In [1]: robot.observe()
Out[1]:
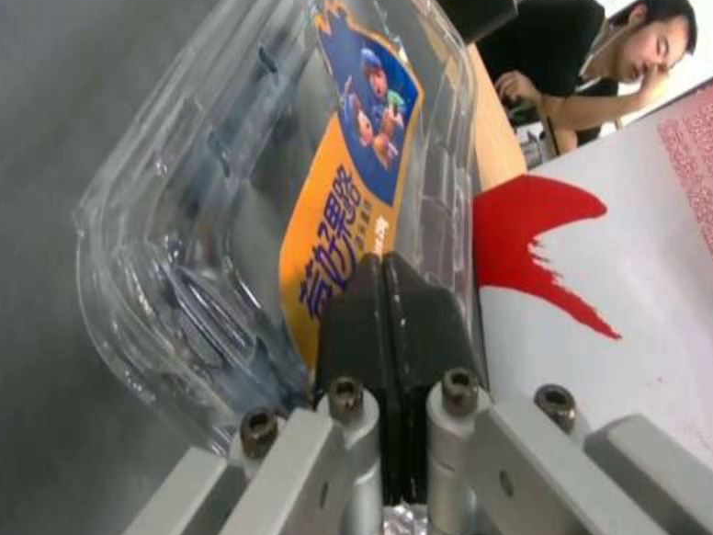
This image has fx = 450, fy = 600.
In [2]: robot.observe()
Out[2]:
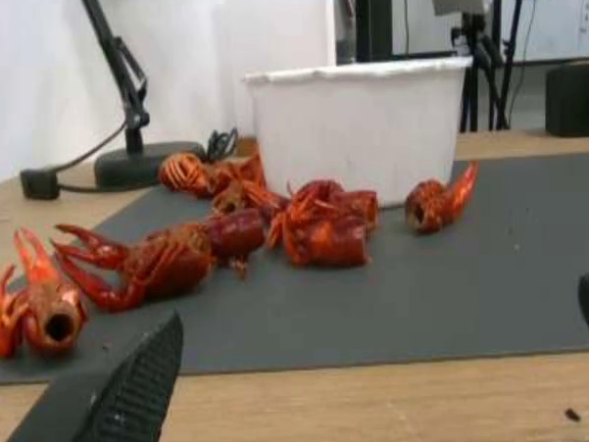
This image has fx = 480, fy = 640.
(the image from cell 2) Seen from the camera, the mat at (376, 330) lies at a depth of 0.231 metres.
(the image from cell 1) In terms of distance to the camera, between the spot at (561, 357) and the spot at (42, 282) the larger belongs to the spot at (561, 357).
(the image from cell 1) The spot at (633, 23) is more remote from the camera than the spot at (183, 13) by 1.359 metres.
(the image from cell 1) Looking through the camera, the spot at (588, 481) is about 0.073 metres away.
